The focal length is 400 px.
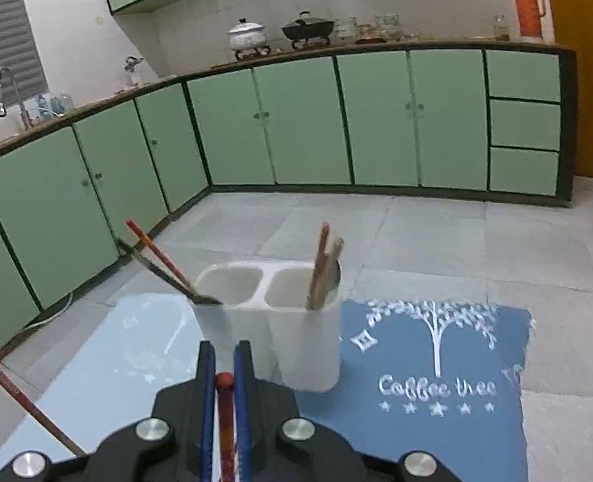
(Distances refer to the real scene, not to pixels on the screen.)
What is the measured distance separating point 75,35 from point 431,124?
2124 mm

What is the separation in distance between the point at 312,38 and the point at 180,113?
0.880m

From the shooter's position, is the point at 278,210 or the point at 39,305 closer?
the point at 39,305

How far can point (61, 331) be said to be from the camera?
1.374 m

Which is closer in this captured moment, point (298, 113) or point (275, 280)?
point (275, 280)

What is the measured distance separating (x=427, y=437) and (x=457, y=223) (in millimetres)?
1509

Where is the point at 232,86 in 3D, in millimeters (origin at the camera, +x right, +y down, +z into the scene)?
(-329, -861, 2060)

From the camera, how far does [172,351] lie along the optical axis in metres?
0.483

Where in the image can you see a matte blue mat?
[434, 448]

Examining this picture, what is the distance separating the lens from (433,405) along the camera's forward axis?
36.6 centimetres

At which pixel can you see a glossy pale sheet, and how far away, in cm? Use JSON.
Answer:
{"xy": [94, 416], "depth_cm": 39.0}

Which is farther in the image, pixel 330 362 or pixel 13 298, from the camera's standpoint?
pixel 13 298

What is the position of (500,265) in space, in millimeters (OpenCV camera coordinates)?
(799, 83, 1377)

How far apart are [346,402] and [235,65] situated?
1985mm

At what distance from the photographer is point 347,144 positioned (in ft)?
6.543

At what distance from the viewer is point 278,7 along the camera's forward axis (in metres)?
2.199

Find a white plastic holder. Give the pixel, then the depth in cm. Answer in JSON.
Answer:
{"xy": [274, 326], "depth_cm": 36.3}

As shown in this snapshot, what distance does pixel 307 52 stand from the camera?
5.939 ft

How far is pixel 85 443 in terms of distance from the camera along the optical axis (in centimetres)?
35.5

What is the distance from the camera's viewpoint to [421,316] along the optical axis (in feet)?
1.586
